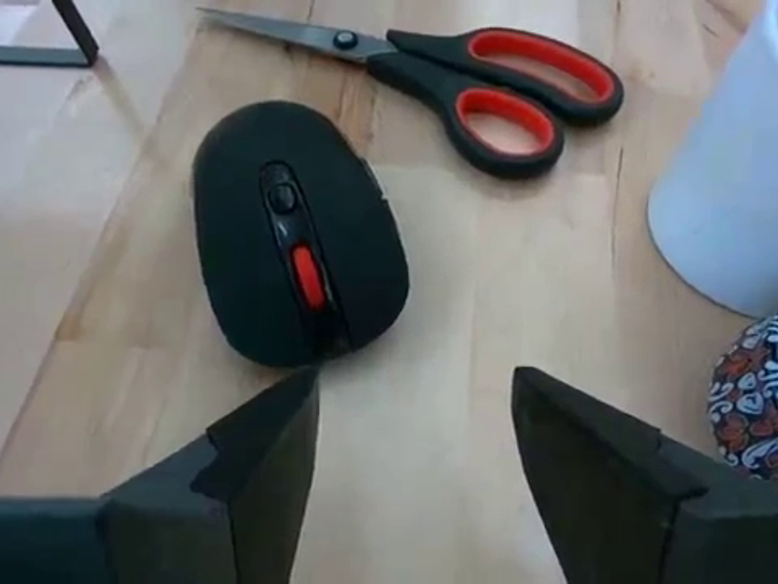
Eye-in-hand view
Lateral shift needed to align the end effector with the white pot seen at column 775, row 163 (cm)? Just about 9.2 centimeters to the right.
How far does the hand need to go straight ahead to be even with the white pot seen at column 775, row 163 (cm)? 3.7 centimeters from the fingertips.
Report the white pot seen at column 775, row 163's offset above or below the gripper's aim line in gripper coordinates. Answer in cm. Shift 4.3 centimeters up.
